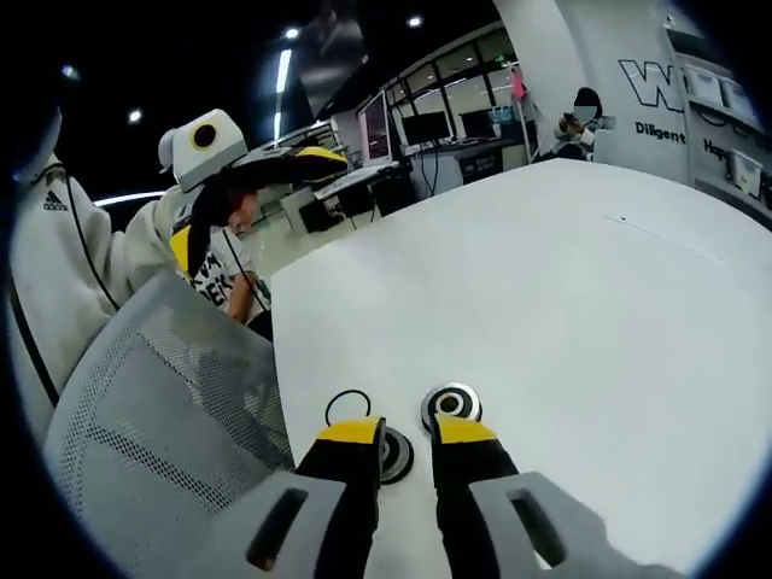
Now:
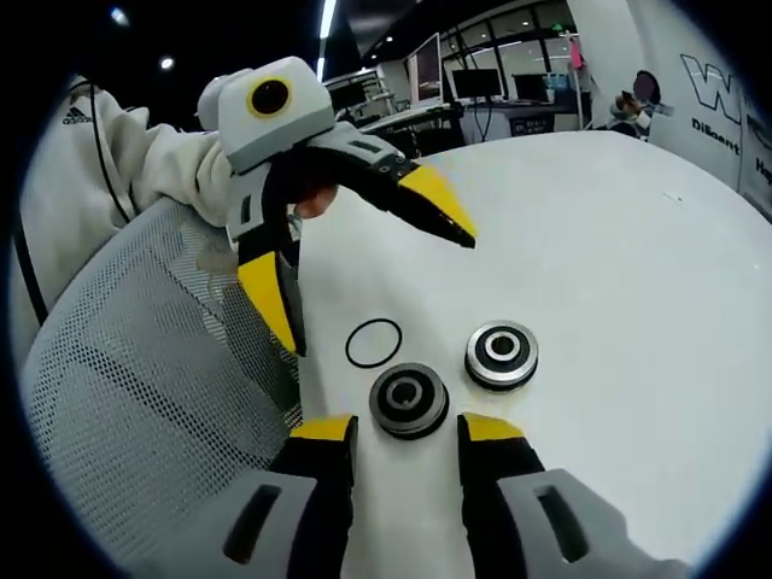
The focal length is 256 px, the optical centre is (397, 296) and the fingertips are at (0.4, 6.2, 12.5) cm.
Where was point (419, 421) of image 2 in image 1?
[390, 469]
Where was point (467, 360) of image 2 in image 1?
[423, 418]
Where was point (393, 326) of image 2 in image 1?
[362, 395]
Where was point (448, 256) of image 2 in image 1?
[402, 317]
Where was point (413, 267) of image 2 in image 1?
[372, 337]
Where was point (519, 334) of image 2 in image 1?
[463, 393]
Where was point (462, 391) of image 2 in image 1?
[423, 442]
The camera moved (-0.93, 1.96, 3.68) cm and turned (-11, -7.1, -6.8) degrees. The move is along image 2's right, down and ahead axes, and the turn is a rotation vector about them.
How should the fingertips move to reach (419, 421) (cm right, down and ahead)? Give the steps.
Same point in image 1: (390, 469)
Lens distortion: too large to triangulate
Depth by eye ≈ 11.7 cm
Right of the camera ≈ 1.1 cm
Down from the camera ≈ 6.3 cm
From the fingertips = (right, down, depth) − fingertips = (1.1, 6.3, 11.7) − (0.4, 6.2, 12.5) = (0.7, 0.1, -0.8) cm
If I closed now, would that point be between the fingertips? yes
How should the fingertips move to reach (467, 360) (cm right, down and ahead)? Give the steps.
Same point in image 1: (423, 418)
Lens distortion: too large to triangulate
Depth by eye ≈ 13.7 cm
Right of the camera ≈ 3.9 cm
Down from the camera ≈ 3.6 cm
From the fingertips = (right, down, depth) − fingertips = (3.9, 3.6, 13.7) − (0.4, 6.2, 12.5) = (3.5, -2.6, 1.2) cm
If I closed now, would that point be between the fingertips? no
